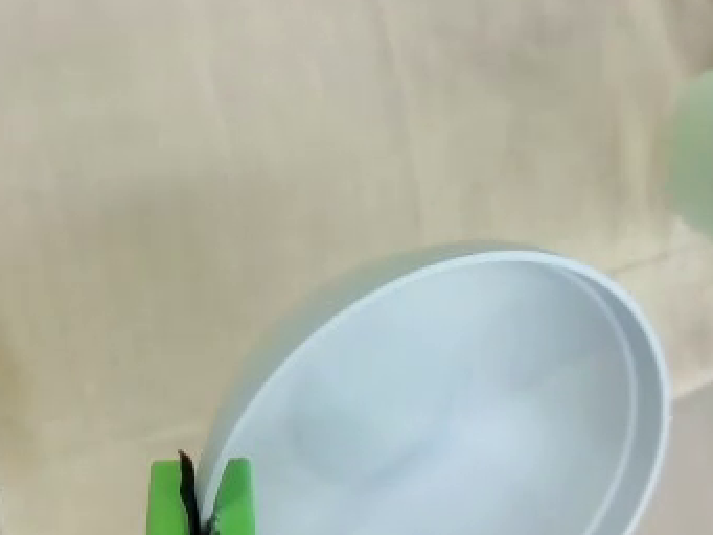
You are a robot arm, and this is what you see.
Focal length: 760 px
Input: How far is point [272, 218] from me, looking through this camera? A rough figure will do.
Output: roughly 30 centimetres
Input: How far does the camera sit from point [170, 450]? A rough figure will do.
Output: roughly 30 centimetres
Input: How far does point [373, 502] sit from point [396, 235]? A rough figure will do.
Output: roughly 15 centimetres
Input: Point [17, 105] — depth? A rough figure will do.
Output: roughly 26 centimetres
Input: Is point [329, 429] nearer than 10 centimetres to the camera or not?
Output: no
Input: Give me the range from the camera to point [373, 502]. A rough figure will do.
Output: roughly 18 centimetres
